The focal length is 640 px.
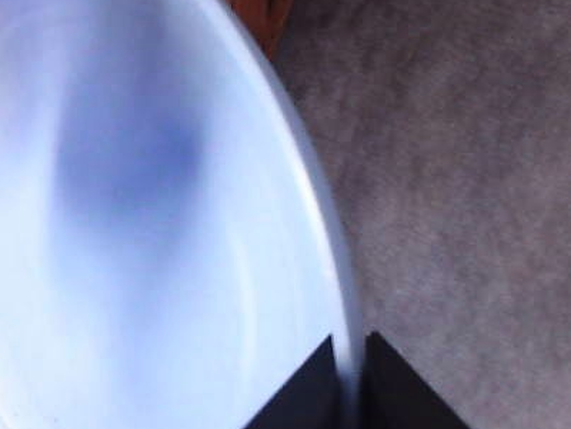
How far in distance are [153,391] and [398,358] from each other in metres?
0.085

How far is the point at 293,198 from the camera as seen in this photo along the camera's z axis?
0.127 metres

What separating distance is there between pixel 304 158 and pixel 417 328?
15.9cm

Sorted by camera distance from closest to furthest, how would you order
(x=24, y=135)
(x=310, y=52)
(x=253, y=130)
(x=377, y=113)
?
1. (x=253, y=130)
2. (x=24, y=135)
3. (x=377, y=113)
4. (x=310, y=52)

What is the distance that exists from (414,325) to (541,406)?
0.173ft

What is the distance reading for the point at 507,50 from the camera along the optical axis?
21.8 cm

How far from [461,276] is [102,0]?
14.8 centimetres

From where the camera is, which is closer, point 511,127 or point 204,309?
point 204,309

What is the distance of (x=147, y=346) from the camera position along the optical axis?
175 millimetres

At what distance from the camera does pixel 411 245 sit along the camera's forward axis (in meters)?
0.242

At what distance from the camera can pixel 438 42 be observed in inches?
9.27

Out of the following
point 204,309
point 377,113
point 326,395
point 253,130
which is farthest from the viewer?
point 377,113

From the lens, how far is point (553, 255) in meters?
0.207

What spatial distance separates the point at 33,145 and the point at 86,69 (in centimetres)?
3.5

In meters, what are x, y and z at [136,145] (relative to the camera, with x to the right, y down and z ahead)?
(-0.037, -0.017, 0.167)

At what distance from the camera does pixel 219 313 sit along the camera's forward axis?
155 millimetres

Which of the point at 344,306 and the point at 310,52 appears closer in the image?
the point at 344,306

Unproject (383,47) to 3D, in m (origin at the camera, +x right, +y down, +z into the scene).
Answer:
(0.039, -0.066, 0.252)

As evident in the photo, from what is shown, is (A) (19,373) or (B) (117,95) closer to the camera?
(B) (117,95)

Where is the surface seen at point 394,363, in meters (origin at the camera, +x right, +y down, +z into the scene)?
(0.018, 0.025, 0.108)

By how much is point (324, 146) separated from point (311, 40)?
47 millimetres

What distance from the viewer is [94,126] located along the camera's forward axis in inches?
6.88

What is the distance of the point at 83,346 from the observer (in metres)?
0.192
